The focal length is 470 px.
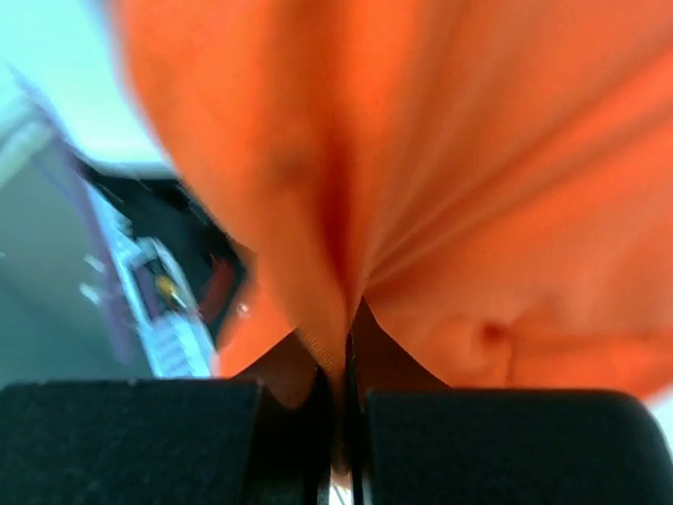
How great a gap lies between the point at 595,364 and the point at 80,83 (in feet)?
0.95

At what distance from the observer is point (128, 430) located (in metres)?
0.03

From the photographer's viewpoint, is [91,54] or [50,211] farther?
[50,211]

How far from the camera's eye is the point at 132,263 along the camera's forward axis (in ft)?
1.27

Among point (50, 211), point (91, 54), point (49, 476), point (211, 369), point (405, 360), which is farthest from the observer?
point (50, 211)

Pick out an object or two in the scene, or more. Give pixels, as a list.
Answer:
- orange t-shirt [497, 134]

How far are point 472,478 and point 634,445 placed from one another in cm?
1.2

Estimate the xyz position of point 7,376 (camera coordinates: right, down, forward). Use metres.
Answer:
(-0.258, 0.097, 0.371)

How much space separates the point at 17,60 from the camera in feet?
0.67

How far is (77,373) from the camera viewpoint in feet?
1.19

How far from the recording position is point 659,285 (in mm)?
220

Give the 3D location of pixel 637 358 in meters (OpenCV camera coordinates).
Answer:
(0.160, 0.056, 0.243)

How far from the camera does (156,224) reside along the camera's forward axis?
0.36 metres

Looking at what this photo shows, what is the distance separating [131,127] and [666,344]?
303mm

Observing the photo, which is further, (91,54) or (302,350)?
(91,54)

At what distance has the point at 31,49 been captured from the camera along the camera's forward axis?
201 millimetres

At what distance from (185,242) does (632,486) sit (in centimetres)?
35.8

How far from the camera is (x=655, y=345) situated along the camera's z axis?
9.57 inches
